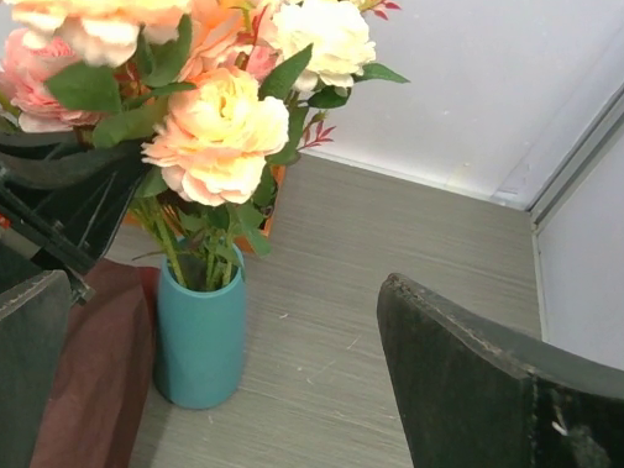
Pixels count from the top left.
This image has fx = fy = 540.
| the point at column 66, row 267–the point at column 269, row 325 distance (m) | 0.43 |
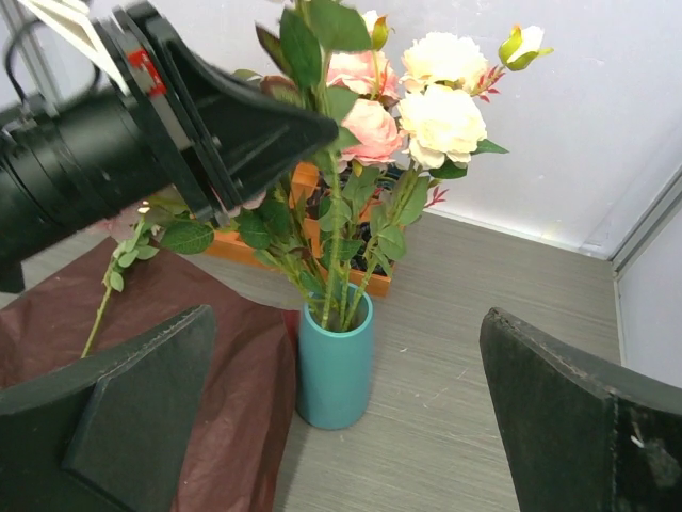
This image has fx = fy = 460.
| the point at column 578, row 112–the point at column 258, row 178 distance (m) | 0.61 |
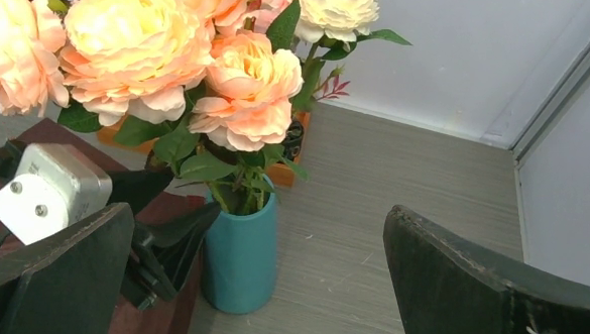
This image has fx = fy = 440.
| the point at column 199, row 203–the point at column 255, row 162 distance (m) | 0.32 |
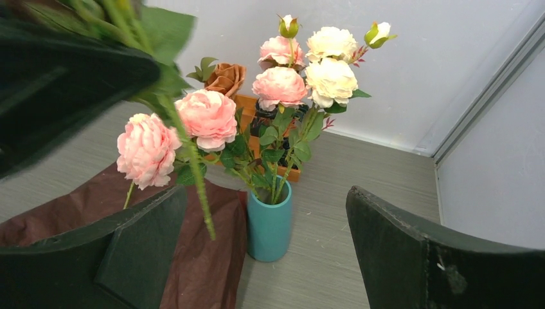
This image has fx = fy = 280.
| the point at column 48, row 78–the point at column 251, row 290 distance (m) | 0.56 |
